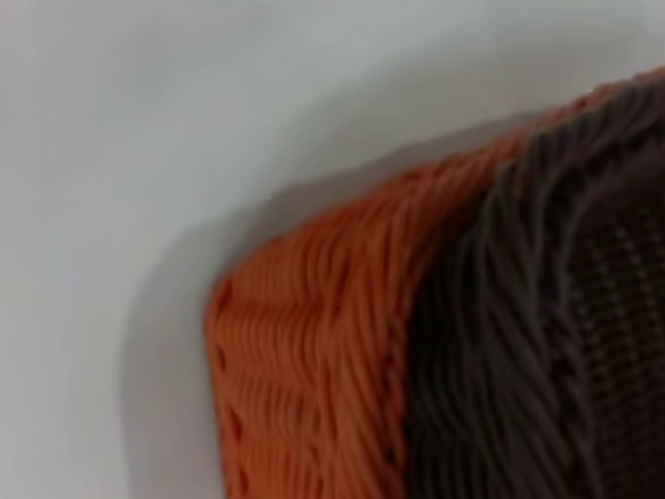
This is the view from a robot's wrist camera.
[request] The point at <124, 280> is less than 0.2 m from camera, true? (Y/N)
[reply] N
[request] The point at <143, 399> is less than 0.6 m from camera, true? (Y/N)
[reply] Y
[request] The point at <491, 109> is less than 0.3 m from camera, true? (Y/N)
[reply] N
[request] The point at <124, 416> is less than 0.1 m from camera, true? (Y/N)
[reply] N
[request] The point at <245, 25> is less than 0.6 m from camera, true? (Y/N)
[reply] Y
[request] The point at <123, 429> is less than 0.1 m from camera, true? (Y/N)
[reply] N
